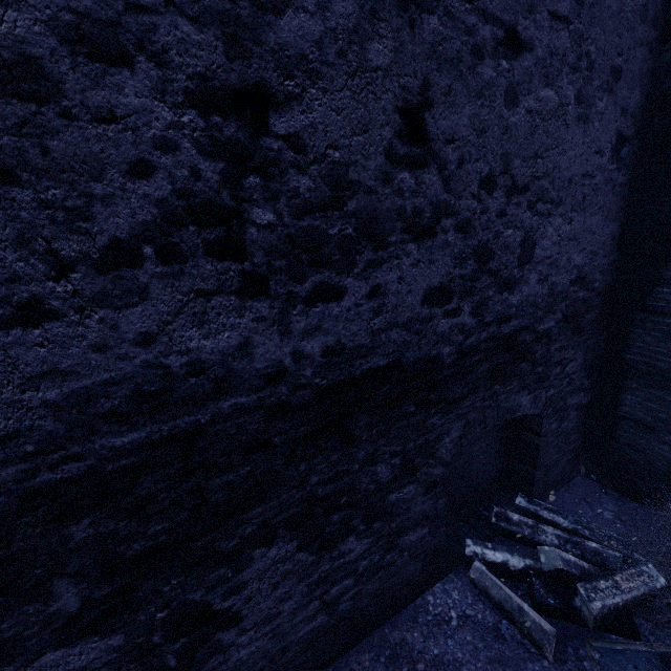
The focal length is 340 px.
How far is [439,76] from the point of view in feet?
6.26

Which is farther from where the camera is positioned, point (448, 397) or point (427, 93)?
point (448, 397)

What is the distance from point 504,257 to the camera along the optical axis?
2.58 m

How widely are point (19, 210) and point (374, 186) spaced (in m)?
1.56

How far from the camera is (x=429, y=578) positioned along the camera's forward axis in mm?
3117

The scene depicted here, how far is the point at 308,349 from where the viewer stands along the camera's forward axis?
1.89 metres

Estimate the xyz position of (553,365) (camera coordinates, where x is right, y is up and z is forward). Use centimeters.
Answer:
(218, -30, 336)

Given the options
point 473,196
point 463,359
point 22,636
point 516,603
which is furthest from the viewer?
point 516,603

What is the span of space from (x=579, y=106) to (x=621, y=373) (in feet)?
9.28

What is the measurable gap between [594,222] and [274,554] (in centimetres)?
384

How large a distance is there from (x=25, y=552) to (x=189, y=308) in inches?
49.3

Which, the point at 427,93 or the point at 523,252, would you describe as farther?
the point at 523,252

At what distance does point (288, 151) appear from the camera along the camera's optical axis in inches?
63.3

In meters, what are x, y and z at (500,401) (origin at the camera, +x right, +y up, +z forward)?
(1.49, -0.59, 3.02)

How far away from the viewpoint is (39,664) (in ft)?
5.16

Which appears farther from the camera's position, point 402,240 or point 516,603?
point 516,603

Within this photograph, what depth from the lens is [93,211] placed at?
1311 millimetres

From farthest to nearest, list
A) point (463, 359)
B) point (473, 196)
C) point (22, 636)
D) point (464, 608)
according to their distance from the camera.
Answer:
point (464, 608), point (463, 359), point (473, 196), point (22, 636)

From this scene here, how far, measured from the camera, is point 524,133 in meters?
2.37

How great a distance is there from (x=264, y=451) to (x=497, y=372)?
208 cm

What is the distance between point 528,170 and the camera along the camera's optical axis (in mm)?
2480

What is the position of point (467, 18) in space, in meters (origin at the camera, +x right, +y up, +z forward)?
(0.75, 1.81, 1.91)

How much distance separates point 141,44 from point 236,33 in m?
0.39
